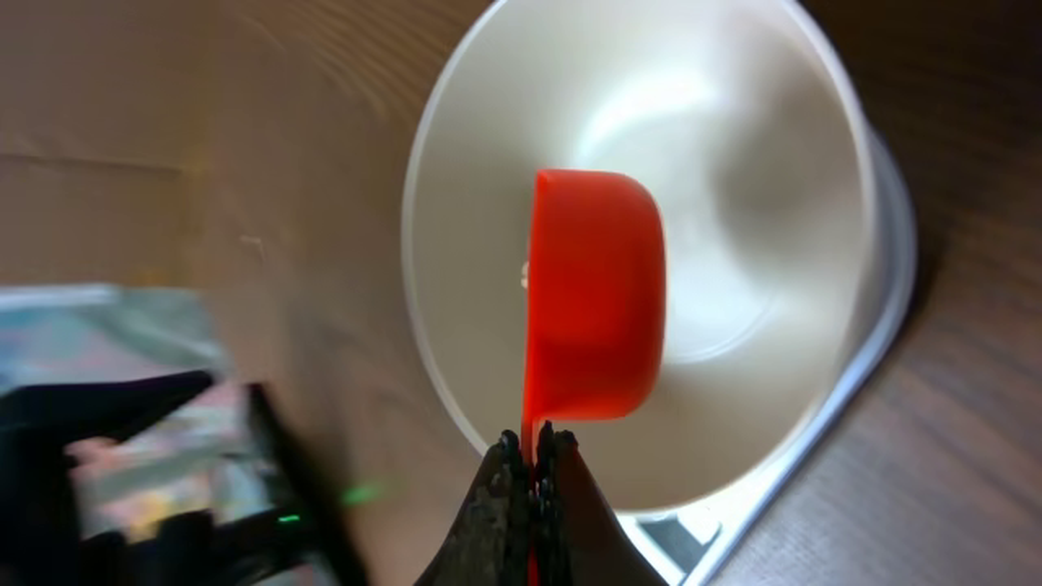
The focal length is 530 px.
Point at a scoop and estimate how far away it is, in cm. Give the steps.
Pixel: (595, 244)
Edge pixels: (527, 315), (663, 321)
Size in the image = √((663 - 527)² + (321 - 315)²) = 136 px
Physical size ≈ 2.7 cm
Depth = focal length · physical size / size in the image = 530 · 2.7 / 136 = 10.5 cm
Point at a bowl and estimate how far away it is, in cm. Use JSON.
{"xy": [686, 95], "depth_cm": 19.1}
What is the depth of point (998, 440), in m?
0.168
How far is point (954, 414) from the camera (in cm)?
17.5
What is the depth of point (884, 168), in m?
0.169
